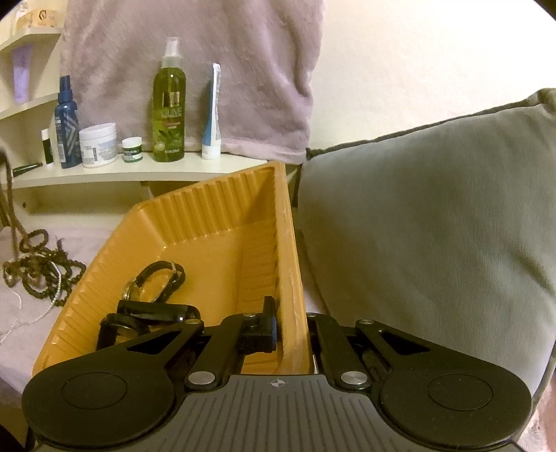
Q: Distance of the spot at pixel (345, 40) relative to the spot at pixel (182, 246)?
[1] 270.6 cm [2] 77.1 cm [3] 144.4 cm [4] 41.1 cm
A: [4]
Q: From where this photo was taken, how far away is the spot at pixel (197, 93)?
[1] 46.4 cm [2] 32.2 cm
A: [2]
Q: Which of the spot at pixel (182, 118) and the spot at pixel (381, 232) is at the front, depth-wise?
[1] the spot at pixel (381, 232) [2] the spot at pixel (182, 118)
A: [1]
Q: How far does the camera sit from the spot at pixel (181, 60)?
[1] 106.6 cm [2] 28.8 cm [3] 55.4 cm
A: [2]
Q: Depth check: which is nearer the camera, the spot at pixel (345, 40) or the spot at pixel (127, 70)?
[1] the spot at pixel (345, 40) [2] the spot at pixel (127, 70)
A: [2]
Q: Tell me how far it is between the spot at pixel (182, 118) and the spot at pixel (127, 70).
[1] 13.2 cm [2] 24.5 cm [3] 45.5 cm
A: [1]
